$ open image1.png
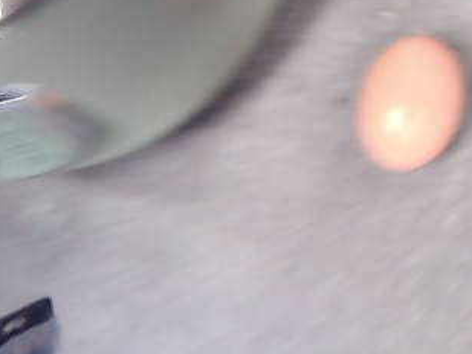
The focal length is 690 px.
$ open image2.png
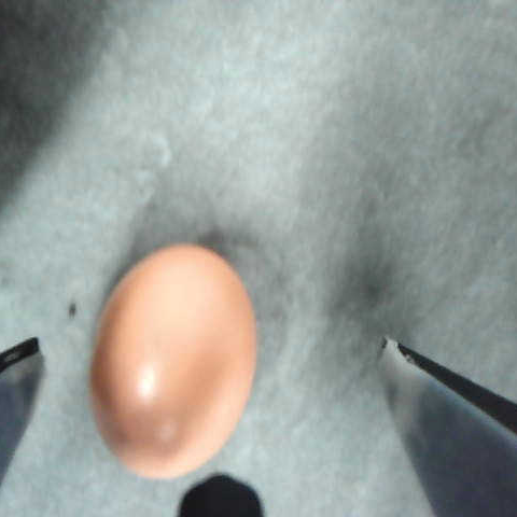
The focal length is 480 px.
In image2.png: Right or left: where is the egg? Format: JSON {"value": "left"}
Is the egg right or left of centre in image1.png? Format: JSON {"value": "right"}
